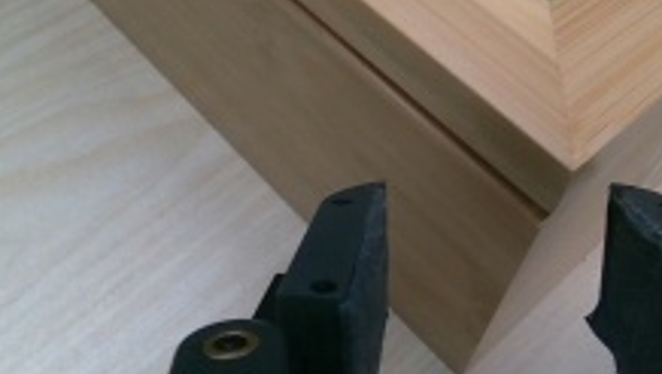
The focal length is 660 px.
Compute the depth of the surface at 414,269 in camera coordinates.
Looks like 14.0 cm.
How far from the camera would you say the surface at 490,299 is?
It's roughly 12.1 cm from the lens.
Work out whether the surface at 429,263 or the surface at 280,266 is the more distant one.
It would be the surface at 280,266.
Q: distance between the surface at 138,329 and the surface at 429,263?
approx 7.5 cm
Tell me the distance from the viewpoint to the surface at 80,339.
It's 16.4 cm away.
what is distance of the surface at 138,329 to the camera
Roughly 16.5 cm.
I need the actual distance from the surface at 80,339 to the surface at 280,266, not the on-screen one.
My estimate is 4.9 cm.
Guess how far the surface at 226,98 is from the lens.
Its depth is about 17.7 cm.
